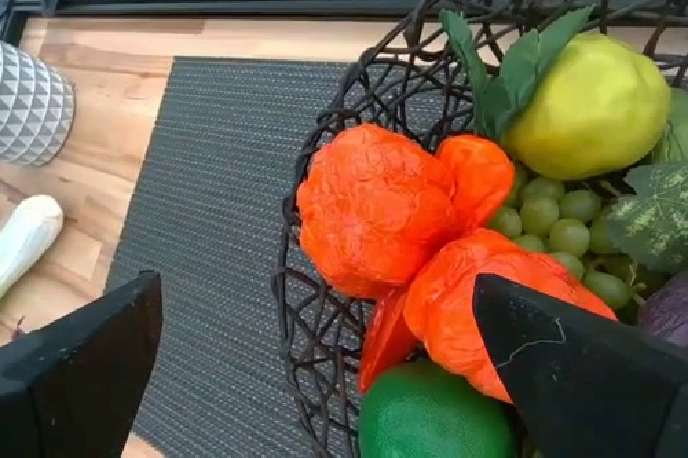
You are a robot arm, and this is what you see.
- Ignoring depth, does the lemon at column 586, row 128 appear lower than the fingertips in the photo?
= no
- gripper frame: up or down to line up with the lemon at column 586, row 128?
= up
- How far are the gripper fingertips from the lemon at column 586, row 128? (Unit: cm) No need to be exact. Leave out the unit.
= 16
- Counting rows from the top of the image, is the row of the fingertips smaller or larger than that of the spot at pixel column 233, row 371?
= smaller
